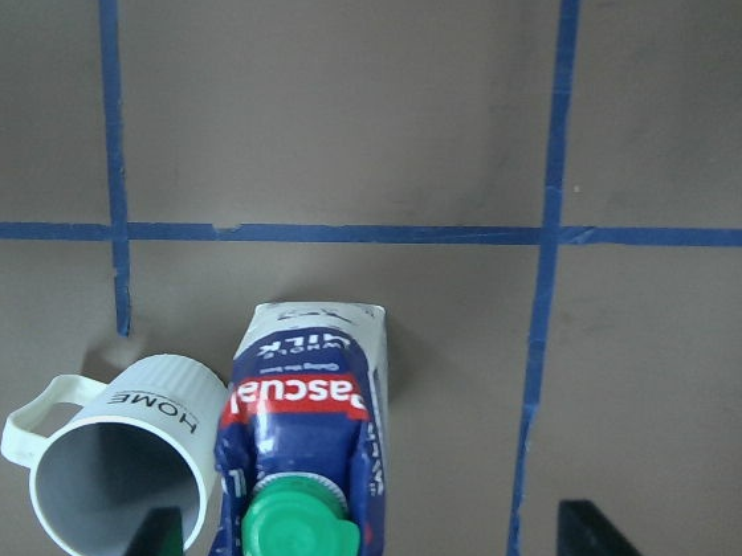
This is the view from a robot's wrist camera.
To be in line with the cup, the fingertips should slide 127 millimeters to the left.
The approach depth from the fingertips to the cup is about 203 millimeters.
